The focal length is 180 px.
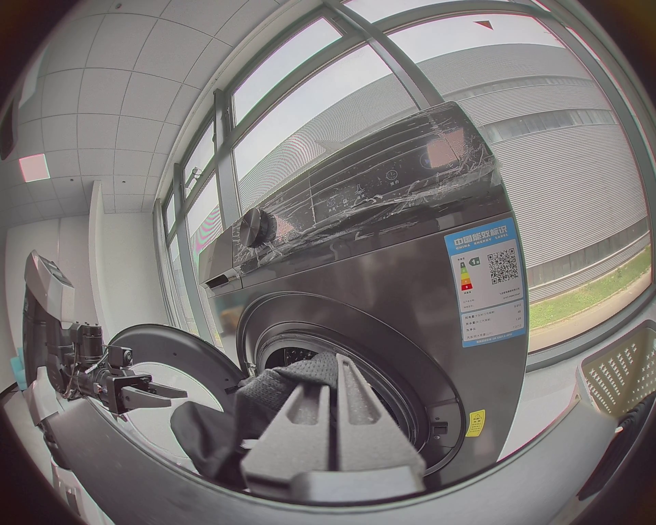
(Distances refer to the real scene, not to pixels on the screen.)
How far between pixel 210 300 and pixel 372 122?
3.343 ft

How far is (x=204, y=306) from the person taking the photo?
199.0cm

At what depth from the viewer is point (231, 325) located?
35.1cm

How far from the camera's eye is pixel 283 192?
22.9 cm

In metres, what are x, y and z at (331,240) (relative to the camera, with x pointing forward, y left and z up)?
(0.189, -0.002, 0.023)

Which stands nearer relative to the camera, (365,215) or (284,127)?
(365,215)

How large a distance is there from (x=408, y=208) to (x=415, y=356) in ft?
0.499

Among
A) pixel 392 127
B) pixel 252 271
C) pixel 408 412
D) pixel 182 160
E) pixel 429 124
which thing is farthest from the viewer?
pixel 182 160

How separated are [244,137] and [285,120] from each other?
0.512 m

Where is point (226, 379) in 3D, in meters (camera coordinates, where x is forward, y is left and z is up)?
(0.315, 0.227, -0.260)

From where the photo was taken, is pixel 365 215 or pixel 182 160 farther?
pixel 182 160

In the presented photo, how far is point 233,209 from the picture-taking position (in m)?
1.300

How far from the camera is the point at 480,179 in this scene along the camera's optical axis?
11.0 cm

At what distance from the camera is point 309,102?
926mm

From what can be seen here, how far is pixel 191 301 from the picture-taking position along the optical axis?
2.005 meters

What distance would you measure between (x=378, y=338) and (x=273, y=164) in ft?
4.249

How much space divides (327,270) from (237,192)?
1518 mm

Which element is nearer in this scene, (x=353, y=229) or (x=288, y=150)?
(x=353, y=229)

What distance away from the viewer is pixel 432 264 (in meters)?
0.145

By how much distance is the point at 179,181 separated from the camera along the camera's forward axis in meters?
2.081

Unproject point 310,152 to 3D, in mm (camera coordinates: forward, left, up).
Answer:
(956, 112, 658)

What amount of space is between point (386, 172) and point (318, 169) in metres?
0.085

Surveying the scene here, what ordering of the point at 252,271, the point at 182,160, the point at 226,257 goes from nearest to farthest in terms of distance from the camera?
the point at 252,271 < the point at 226,257 < the point at 182,160
